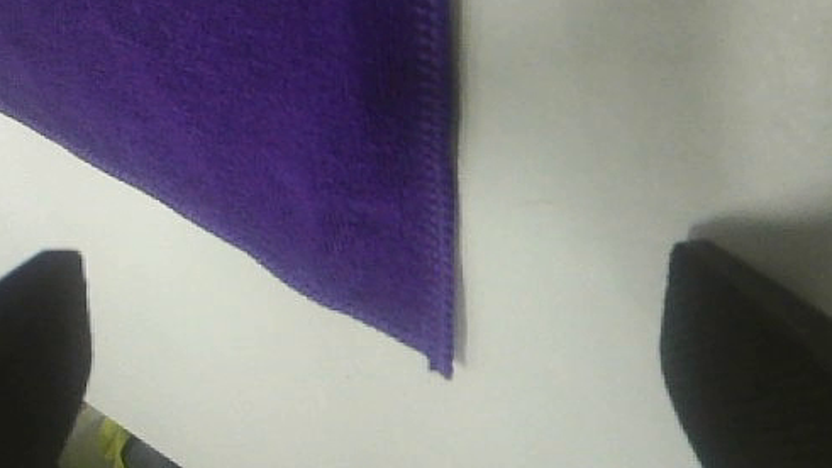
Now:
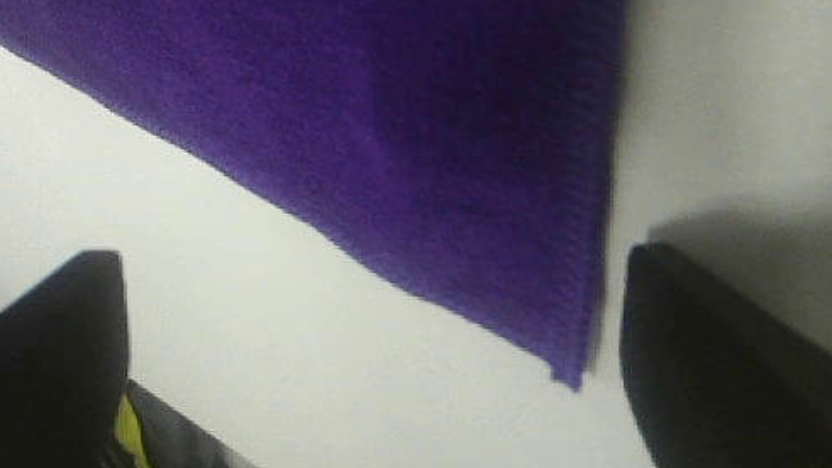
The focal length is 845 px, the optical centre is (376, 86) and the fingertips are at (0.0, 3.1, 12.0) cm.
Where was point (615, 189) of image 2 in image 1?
[460, 199]
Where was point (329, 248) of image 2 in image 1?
[259, 270]
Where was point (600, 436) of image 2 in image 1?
[474, 419]
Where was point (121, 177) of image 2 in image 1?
[93, 226]
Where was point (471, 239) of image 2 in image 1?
[363, 252]
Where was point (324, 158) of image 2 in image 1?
[250, 190]
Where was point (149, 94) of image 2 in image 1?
[111, 141]
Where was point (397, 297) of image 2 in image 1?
[312, 309]
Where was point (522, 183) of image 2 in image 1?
[392, 200]
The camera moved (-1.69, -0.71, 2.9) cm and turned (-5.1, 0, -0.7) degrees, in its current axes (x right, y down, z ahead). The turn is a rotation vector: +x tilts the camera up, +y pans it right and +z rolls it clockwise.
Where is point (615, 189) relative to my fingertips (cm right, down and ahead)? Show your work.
Match in image 1: (460, 199)
Lens distortion: small
Without the rotation = (460, 199) rotated by (5.1, 0, 0.7) degrees = (458, 124)
Shift in x = 458 − 615 = -157 px
Pixels from centre = 458 − 376 = 82 px
Depth = (focal length × move right − pixels from centre × move ahead) ÷ shift = (845 × (-1.69) − 82 × 2.9) ÷ (-157) = (-1428.05 − 237.8) ÷ (-157) = -1665.85 ÷ (-157) = 10.6 cm
Right of the camera = (x − centre x) × depth ÷ focal length = (615 − 376) × 10.6 ÷ 845 = 3.0 cm
Down from the camera = (y − centre y) × depth ÷ focal length = (189 − 86) × 10.6 ÷ 845 = 1.3 cm
From the fingertips = (right, down, depth) − fingertips = (3.0, 1.3, 10.6) − (0.0, 3.1, 12.0) = (3.0, -1.8, -1.4) cm
Would the fingertips close on that exact spot? no
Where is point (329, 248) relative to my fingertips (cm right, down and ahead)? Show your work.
Match in image 1: (259, 270)
Lens distortion: small
Without the rotation = (259, 270) rotated by (5.1, 0, 0.7) degrees = (259, 191)
Shift in x = 259 − 329 = -70 px
Pixels from centre = 259 − 376 = -117 px
Depth = (focal length × move right − pixels from centre × move ahead) ÷ shift = (845 × (-1.69) − (-117) × 2.9) ÷ (-70) = (-1428.05 − (-339.3)) ÷ (-70) = -1088.75 ÷ (-70) = 15.6 cm
Right of the camera = (x − centre x) × depth ÷ focal length = (329 − 376) × 15.6 ÷ 845 = -0.9 cm
Down from the camera = (y − centre y) × depth ÷ focal length = (248 − 86) × 15.6 ÷ 845 = 3.0 cm
From the fingertips = (right, down, depth) − fingertips = (-0.9, 3.0, 15.6) − (0.0, 3.1, 12.0) = (-0.9, -0.1, 3.6) cm
Would the fingertips close on that exact spot? no
